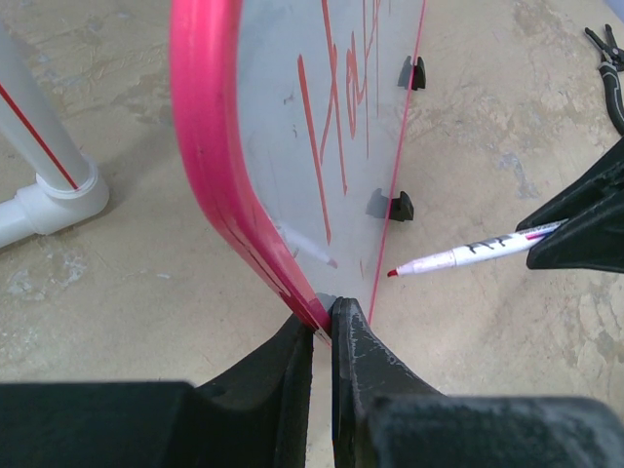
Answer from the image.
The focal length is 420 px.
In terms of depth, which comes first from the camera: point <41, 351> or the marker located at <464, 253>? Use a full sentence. Point <41, 351> and the marker located at <464, 253> differ in depth, and the closer of them is the marker located at <464, 253>.
